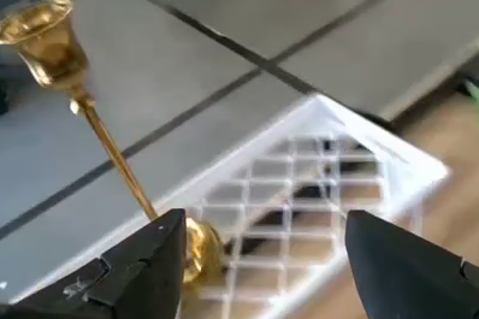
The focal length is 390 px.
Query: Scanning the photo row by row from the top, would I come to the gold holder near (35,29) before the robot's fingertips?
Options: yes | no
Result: yes
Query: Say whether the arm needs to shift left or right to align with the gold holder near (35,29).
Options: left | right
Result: left
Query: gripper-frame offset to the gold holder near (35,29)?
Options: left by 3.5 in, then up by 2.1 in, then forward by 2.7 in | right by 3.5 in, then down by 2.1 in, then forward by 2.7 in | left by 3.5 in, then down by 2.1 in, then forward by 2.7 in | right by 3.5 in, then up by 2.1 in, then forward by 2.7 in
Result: left by 3.5 in, then up by 2.1 in, then forward by 2.7 in
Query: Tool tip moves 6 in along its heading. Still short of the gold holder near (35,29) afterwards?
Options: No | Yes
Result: No
